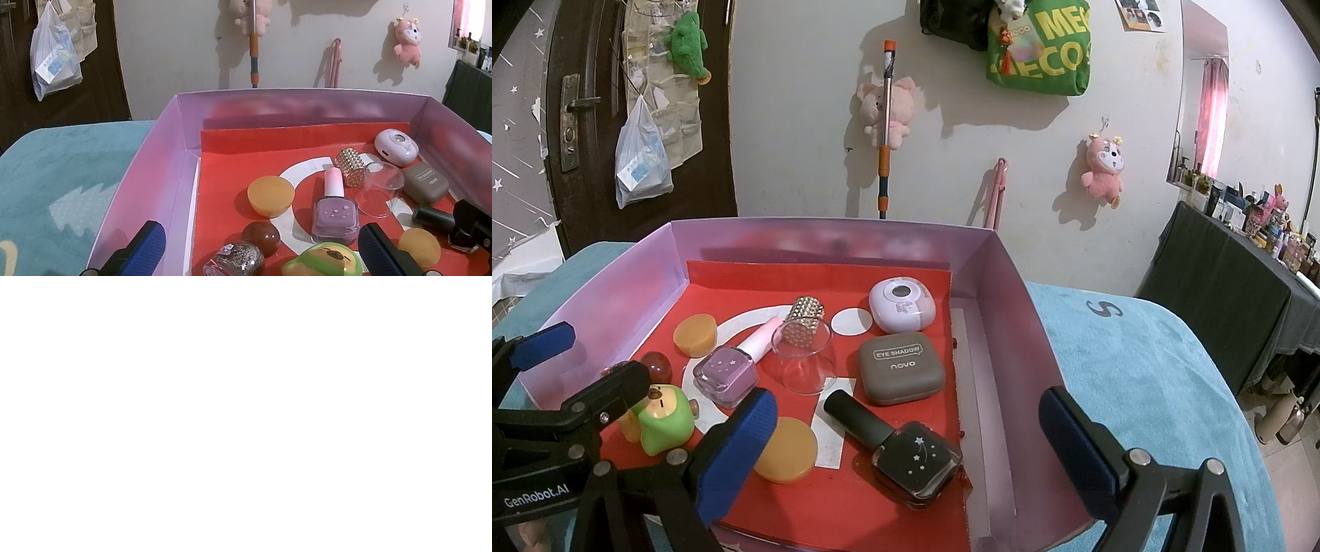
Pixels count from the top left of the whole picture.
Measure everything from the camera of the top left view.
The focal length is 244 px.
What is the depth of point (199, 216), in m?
0.193
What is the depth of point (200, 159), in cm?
25.1
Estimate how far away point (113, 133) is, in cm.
30.7
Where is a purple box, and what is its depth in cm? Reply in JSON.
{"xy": [136, 180], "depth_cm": 13.8}
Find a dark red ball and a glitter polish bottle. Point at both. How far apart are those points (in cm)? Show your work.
Dark red ball: pixel (262, 239), depth ≈ 15.0 cm
Glitter polish bottle: pixel (234, 268), depth ≈ 12.6 cm
Difference across the image ≈ 1.9 cm
Depth difference = 15.0 - 12.6 = 2.4 cm
Total distance = √(difference across the image² + depth difference²) = √(1.9² + 2.4²) = 3.1 cm
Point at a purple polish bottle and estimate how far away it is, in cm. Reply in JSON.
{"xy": [334, 212], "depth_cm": 17.0}
